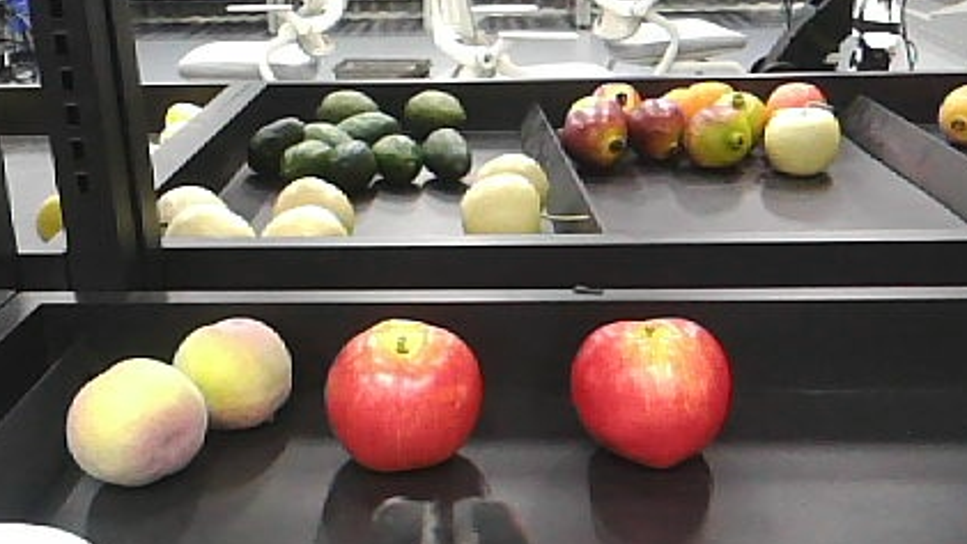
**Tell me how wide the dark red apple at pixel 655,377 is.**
It's about 95 mm across.

